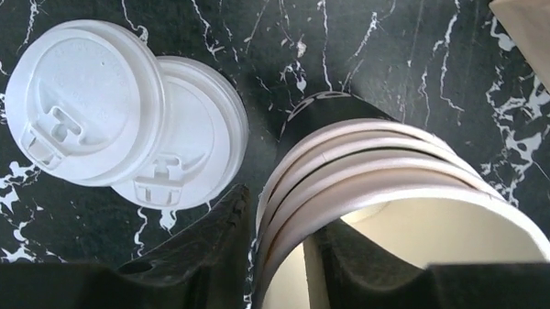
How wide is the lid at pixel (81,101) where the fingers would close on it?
roughly 7.6 cm

